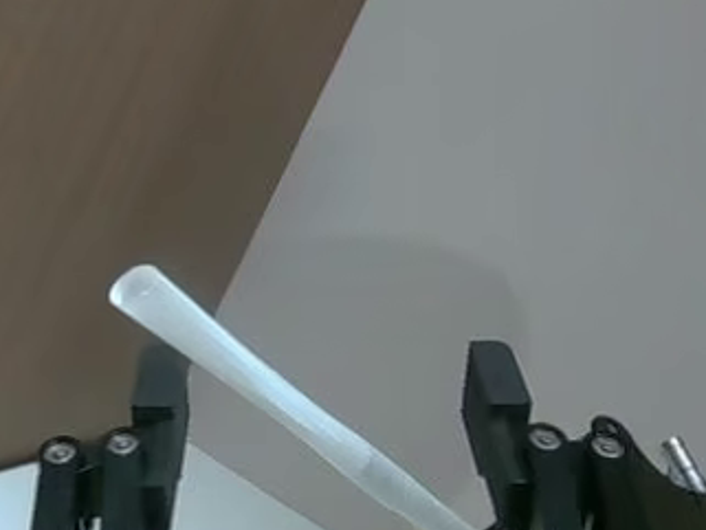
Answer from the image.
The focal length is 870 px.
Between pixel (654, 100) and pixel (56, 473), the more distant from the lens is pixel (654, 100).
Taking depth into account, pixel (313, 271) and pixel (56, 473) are 60.4 cm apart.
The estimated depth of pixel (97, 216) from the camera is 53.4 cm.
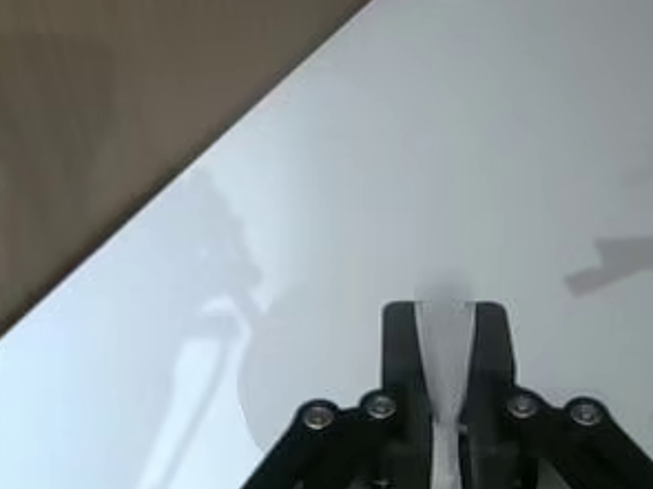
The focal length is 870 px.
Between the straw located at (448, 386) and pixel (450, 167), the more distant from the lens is pixel (450, 167).
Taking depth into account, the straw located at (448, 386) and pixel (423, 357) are 0.7 cm apart.
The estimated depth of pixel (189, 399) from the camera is 41.8 cm.
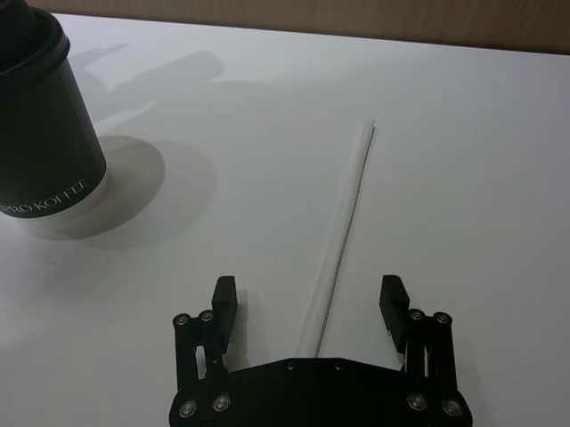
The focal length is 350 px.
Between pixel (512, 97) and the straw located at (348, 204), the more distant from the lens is pixel (512, 97).
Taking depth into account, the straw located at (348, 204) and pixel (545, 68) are 26.0 cm apart.
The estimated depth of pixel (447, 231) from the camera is 21.1 cm.
